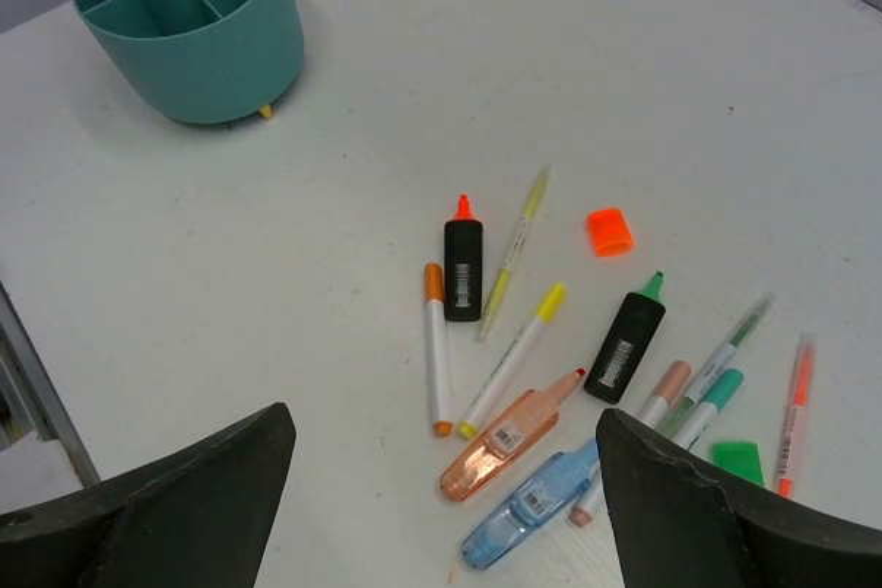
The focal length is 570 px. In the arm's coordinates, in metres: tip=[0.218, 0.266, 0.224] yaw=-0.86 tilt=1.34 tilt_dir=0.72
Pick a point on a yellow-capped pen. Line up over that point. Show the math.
Yellow-capped pen: pixel (536, 193)
Where the gripper would land: (475, 537)
Gap right in the picture ≈ 0.046 m
Gap up in the picture ≈ 0.247 m
Picture right, in the arm's axes = (cos(yaw), sin(yaw)) = (cos(-0.86), sin(-0.86)) = (0.652, -0.758)
Picture up, in the arm's axes = (-sin(yaw), cos(yaw)) = (0.758, 0.652)
Move = gap right × picture right + gap up × picture up = 0.046 × (0.652, -0.758) + 0.247 × (0.758, 0.652) = (0.217, 0.126) m
Goal = tip + move = (0.218, 0.266) + (0.217, 0.126) = (0.435, 0.392) m
Length of the move = √(0.217² + 0.126²) = 0.251 m
Lined up to begin with (within 0.02 m)? 0.251 ≥ 0.02, so no
